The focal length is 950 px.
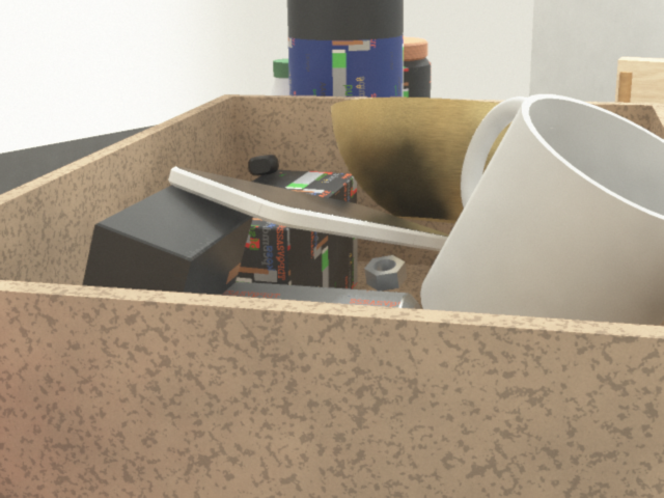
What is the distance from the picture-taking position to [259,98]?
2.184 feet

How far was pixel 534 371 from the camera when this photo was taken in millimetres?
263

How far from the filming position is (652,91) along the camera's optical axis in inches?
82.31

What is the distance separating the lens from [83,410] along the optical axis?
30.1 cm

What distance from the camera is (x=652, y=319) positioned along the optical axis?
0.360m

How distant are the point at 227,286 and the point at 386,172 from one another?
116 mm

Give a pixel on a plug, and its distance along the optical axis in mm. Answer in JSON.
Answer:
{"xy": [263, 165], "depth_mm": 605}

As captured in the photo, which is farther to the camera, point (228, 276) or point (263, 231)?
point (263, 231)

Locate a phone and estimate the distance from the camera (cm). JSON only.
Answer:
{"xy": [306, 210], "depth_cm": 39.5}

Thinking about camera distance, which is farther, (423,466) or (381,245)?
(381,245)

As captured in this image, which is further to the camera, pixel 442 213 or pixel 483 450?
pixel 442 213

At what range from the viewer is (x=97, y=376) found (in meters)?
0.296

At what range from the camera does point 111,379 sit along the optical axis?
0.295 meters

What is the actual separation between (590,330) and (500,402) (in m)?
0.033

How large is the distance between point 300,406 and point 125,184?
0.856 feet

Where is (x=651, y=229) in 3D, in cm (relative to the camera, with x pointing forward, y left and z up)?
(33.0, -11.1, 0.7)

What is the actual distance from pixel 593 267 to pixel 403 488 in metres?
0.113

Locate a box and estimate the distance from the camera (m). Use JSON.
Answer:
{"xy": [169, 245], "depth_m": 0.357}

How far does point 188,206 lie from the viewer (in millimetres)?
400

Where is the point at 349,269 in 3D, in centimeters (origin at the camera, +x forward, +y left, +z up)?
(61.8, -1.1, -1.3)

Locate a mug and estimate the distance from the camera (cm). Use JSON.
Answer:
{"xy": [557, 218], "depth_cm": 33.9}
